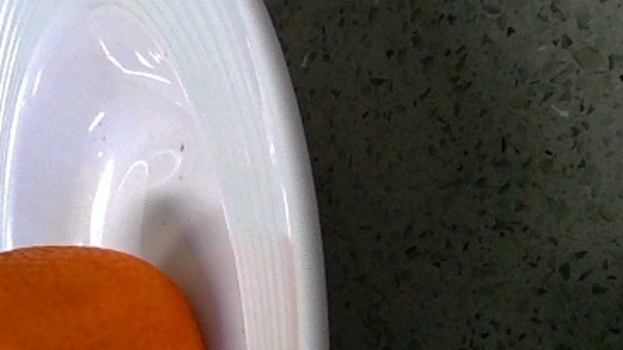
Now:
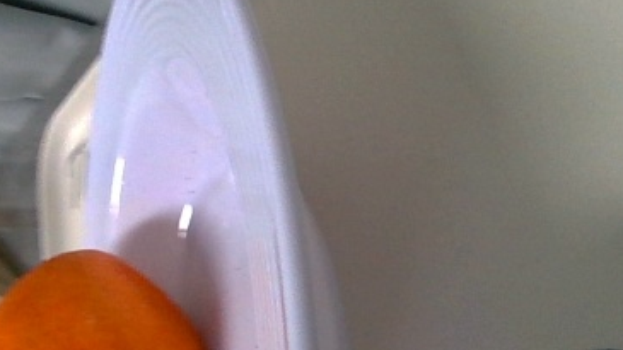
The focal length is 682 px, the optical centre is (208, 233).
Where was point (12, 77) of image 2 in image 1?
out of view
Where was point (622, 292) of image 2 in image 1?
out of view
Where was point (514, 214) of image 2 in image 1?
out of view
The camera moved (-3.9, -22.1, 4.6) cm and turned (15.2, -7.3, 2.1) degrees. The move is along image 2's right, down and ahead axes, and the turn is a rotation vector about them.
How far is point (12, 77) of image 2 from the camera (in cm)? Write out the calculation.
Same point in image 1: out of view, so can't triangulate
Depth ≈ 36.9 cm
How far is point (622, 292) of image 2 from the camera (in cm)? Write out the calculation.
Same point in image 1: out of view, so can't triangulate
Depth ≈ 10.7 cm
